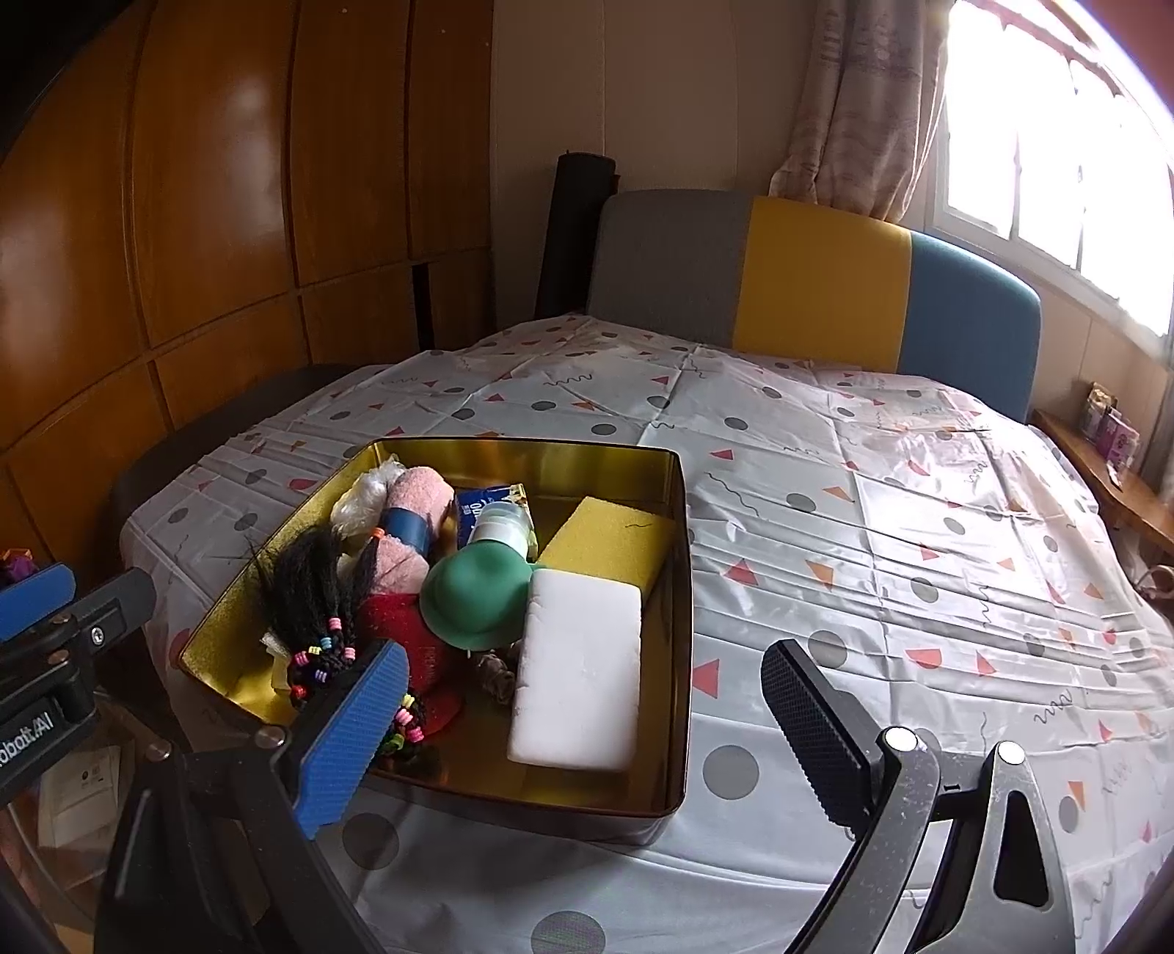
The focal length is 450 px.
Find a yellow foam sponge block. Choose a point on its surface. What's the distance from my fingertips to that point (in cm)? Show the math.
Where the fingertips would meet: at (587, 635), depth ≈ 12.9 cm
Yellow foam sponge block: at (609, 541), depth ≈ 28.7 cm
Ahead = object depth - fingertip depth = 28.7 - 12.9 = 15.8 cm
Right of the fingertips ≈ 1.5 cm
Down from the fingertips ≈ -1.7 cm
Total distance = √(ahead² + right² + down²) = √(15.8² + 1.5² + (-1.7)²) = 16.0 cm
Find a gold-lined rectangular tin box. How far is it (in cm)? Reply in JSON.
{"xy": [478, 776], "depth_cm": 19.2}
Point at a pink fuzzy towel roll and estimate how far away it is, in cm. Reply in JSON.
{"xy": [422, 492], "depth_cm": 31.4}
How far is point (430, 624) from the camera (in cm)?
22.2
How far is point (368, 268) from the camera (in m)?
0.952
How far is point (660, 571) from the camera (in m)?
0.284
